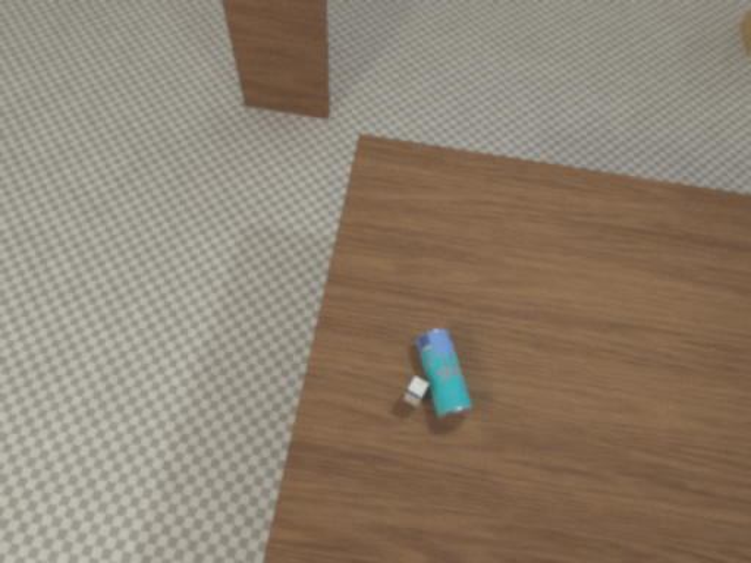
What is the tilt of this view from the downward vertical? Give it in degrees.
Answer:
27°
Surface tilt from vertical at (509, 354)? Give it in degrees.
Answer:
90°
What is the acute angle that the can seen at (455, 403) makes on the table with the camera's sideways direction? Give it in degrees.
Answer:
77°
